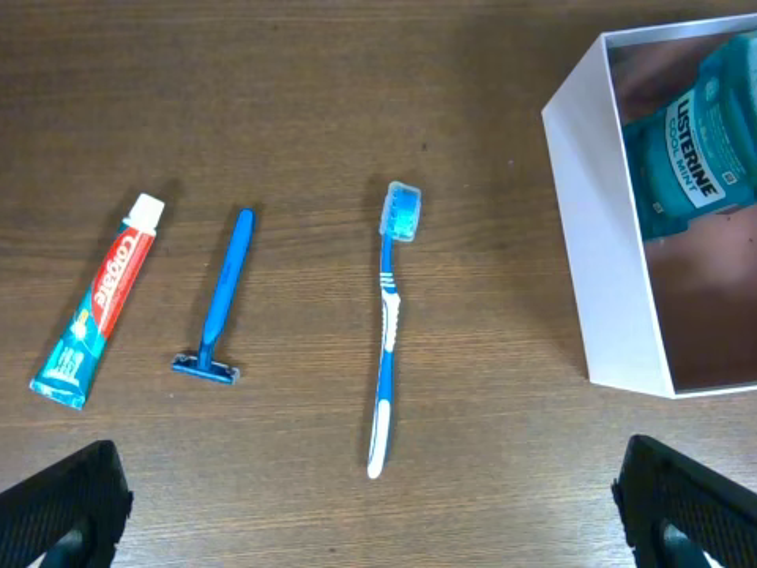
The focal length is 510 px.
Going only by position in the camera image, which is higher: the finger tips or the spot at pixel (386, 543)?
the finger tips
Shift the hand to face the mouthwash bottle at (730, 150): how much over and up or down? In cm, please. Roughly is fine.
16cm to the right, 3cm up
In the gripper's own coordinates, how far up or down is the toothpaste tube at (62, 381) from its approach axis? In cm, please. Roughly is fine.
12cm down
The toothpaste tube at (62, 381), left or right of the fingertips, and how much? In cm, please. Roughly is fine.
20cm to the left
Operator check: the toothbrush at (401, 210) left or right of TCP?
right
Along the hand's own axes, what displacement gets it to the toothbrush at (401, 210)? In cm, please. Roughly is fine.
2cm to the right, 3cm down, 25cm forward
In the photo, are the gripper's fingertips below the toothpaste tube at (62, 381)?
yes
